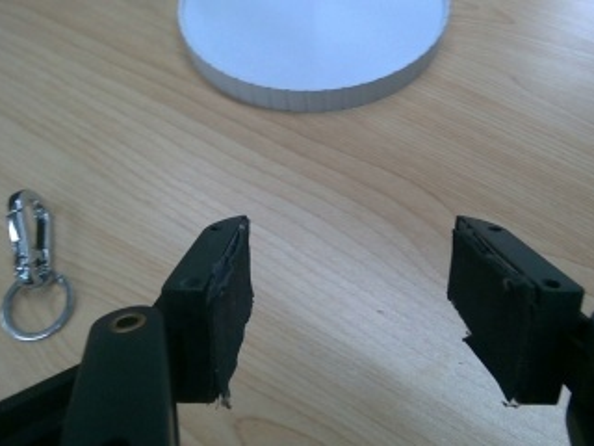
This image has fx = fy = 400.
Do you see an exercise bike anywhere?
no
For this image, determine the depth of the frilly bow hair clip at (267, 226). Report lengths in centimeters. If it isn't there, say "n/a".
n/a
